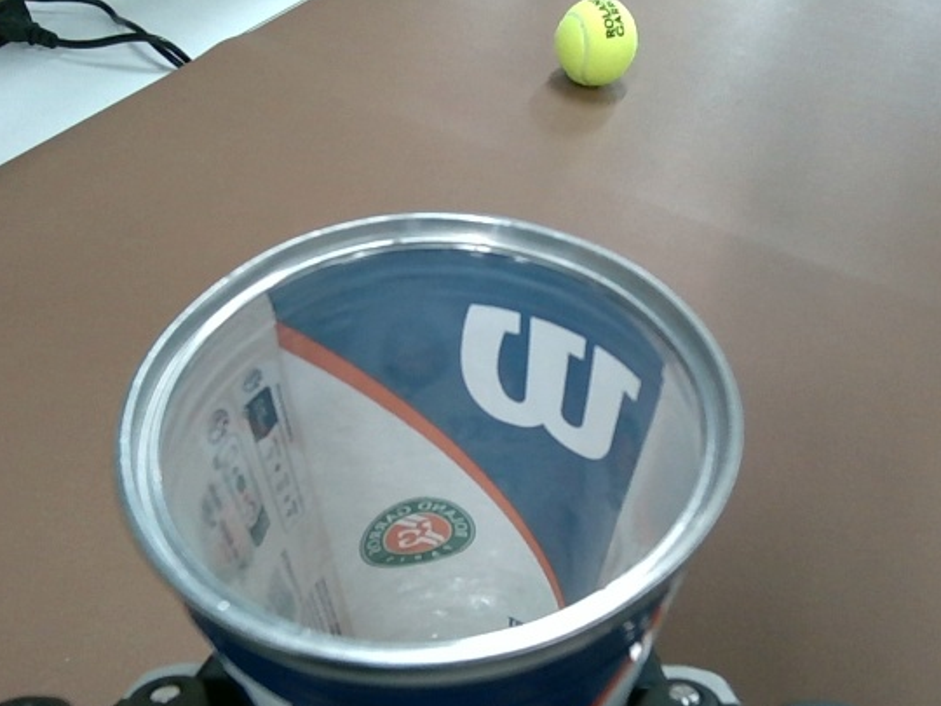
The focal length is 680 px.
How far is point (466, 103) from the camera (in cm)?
53.7
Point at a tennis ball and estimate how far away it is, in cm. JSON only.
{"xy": [595, 35], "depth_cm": 53.4}
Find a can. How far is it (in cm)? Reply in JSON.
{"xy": [429, 452], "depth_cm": 15.9}
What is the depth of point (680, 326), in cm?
11.8
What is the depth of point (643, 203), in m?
0.469
